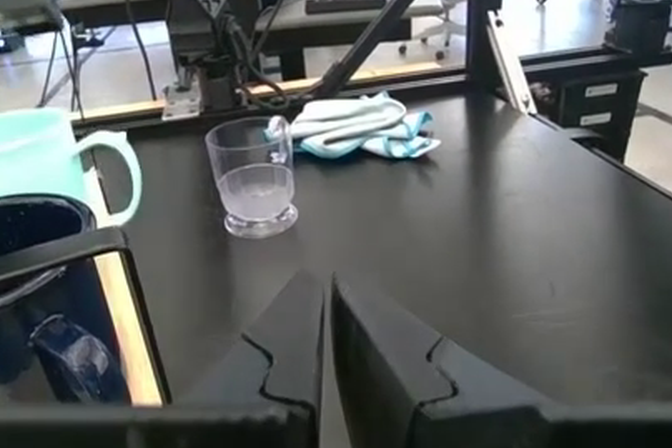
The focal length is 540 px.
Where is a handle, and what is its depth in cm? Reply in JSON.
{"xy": [85, 362], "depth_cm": 18.1}
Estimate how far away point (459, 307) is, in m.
0.353
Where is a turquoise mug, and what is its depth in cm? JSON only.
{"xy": [12, 155], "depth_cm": 28.8}
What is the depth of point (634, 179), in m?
0.472
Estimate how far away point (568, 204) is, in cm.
44.8
